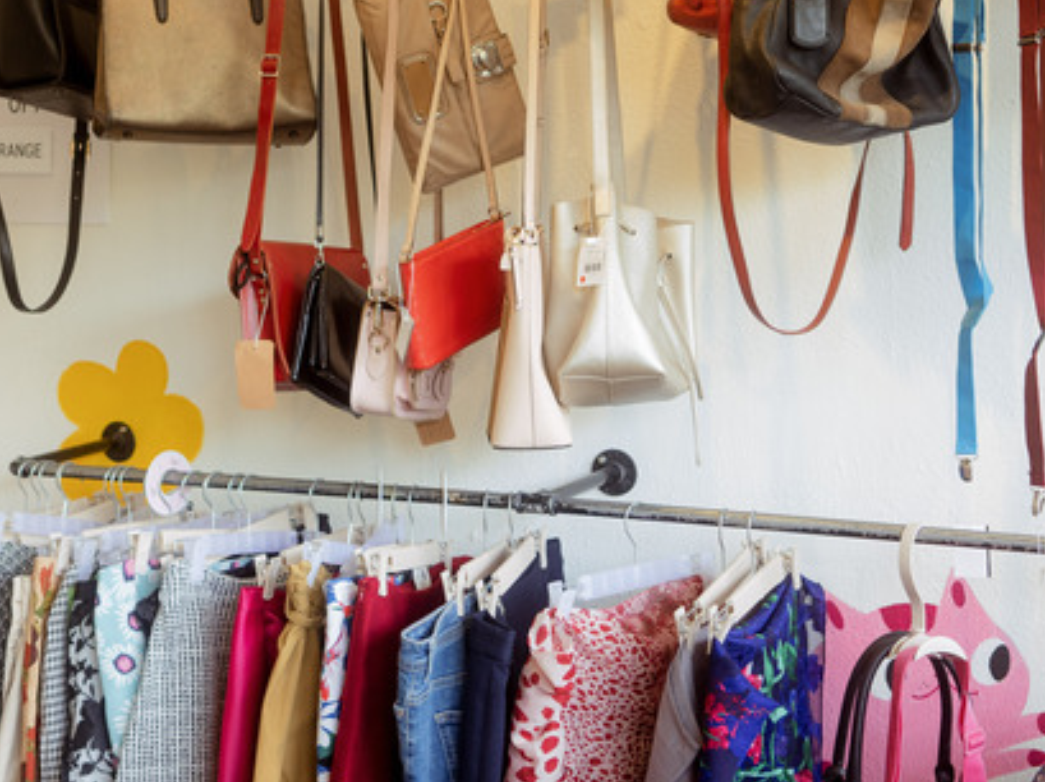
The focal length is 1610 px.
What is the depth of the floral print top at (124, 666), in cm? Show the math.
Edges: (145, 570), (118, 752)
True span ≈ 25.2 cm
Span in pixels = √((145 − 118)² + (752 − 570)²) = 184 px
Depth = focal length × true span ÷ span in pixels = 1610 × 25.2 ÷ 184 = 220.5 cm
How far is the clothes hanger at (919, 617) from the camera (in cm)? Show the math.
Edges: (915, 524), (911, 660)
True span ≈ 15.8 cm
Span in pixels = √((915 − 911)² + (660 − 524)²) = 136 px
Depth = focal length × true span ÷ span in pixels = 1610 × 15.8 ÷ 136 = 187.0 cm
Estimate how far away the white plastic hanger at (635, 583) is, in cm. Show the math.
Edges: (551, 599), (703, 566)
True span ≈ 20.3 cm
Span in pixels = √((703 − 551)² + (599 − 566)²) = 156 px
Depth = focal length × true span ÷ span in pixels = 1610 × 20.3 ÷ 156 = 209.5 cm
